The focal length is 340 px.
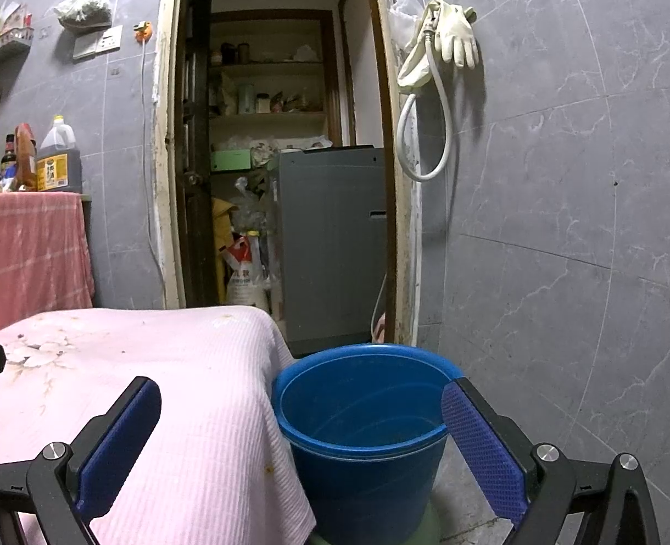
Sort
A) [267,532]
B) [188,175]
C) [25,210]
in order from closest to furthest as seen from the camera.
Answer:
1. [267,532]
2. [25,210]
3. [188,175]

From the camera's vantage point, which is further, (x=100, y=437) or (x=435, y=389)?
(x=435, y=389)

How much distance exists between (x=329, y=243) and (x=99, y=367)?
110.4 cm

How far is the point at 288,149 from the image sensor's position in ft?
6.91

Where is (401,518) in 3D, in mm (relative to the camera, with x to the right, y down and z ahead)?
(106, 346, 380)

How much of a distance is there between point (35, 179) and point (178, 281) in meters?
0.54

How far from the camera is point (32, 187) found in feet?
2.02

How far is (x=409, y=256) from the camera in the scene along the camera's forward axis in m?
1.03

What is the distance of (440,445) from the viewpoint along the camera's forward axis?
13.84 inches

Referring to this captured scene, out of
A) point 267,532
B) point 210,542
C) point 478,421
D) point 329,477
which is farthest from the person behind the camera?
point 329,477

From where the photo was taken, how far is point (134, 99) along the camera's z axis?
29.45 inches

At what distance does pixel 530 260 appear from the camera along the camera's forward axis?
2.145ft

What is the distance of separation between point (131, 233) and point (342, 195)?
2.633ft

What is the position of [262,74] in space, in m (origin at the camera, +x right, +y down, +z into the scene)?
(-0.453, -1.345, 1.972)

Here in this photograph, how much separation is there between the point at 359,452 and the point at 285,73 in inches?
91.11

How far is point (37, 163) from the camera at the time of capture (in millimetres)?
625

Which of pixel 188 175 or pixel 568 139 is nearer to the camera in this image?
pixel 568 139

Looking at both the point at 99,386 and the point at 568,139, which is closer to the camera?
the point at 99,386

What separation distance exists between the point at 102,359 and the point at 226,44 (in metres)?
2.33

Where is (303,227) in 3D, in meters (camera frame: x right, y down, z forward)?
(-0.119, -0.173, 1.298)

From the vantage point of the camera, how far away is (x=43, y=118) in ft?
2.18

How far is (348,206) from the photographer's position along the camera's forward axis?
1.33 meters
